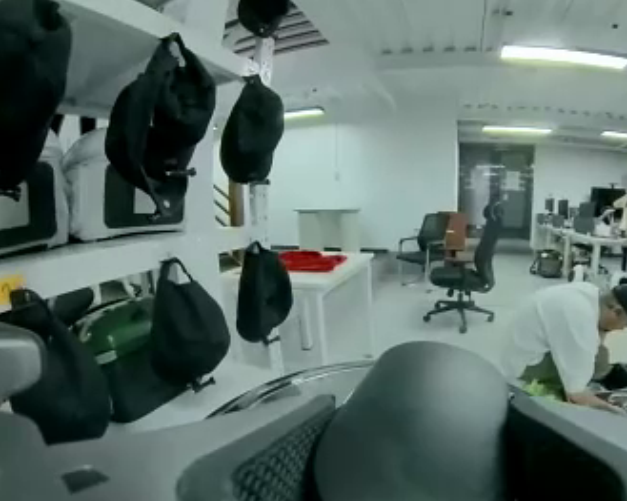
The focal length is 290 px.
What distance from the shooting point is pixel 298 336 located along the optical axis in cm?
227.4

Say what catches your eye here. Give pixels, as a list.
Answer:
- lid knob [408, 467]

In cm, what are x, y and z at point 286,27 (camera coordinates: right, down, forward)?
(-56.3, -300.2, 353.7)

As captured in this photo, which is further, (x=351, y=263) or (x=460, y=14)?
(x=460, y=14)

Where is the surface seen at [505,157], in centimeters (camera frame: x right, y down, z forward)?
(309.4, -163.6, 392.4)

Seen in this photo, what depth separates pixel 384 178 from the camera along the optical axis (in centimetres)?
429.3

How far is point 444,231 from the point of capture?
3.524m

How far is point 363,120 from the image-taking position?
4349 millimetres

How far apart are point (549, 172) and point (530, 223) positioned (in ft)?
3.232

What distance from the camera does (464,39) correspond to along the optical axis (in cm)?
232.4

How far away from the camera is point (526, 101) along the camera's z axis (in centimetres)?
332.4

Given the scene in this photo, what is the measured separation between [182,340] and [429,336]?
216.0 centimetres

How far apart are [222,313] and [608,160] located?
6.000m

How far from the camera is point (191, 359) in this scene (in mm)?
520

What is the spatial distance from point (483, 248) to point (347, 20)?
2499 millimetres

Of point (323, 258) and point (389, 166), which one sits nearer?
point (323, 258)

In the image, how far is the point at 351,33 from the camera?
2.484m

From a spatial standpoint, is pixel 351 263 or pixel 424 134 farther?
pixel 424 134
